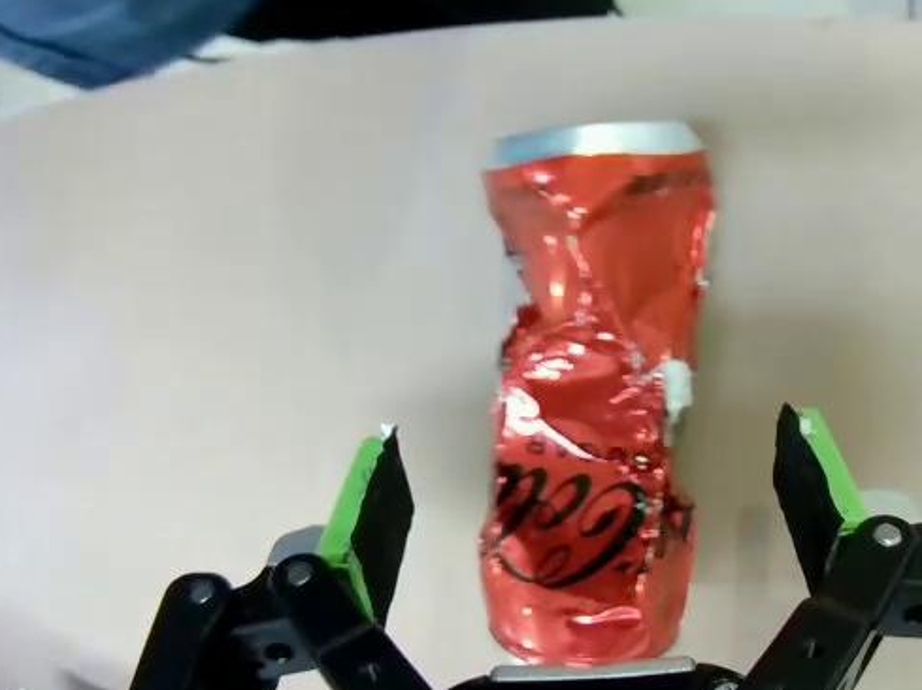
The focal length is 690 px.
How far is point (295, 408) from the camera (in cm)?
21.1
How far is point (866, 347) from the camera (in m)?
0.172
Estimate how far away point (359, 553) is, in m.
0.110
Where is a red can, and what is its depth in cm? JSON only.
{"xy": [602, 208], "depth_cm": 13.5}
